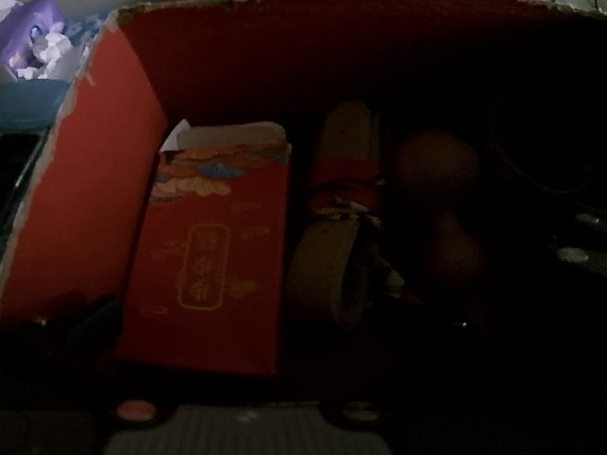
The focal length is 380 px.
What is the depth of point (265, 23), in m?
0.183
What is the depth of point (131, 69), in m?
0.200
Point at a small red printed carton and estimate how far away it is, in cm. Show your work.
Pixel: (210, 244)
Opposite edges: (137, 241), (283, 251)
Size in the image = √((283 − 137)² + (251 − 241)²) = 146 px
True size ≈ 8.0 cm
Distance = focal length × true size / size in the image = 380 × 8.0 / 146 = 20.8 cm
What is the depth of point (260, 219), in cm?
20.1
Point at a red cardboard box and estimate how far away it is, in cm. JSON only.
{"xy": [116, 182], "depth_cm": 18.6}
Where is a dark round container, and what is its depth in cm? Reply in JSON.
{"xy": [542, 151], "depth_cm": 19.0}
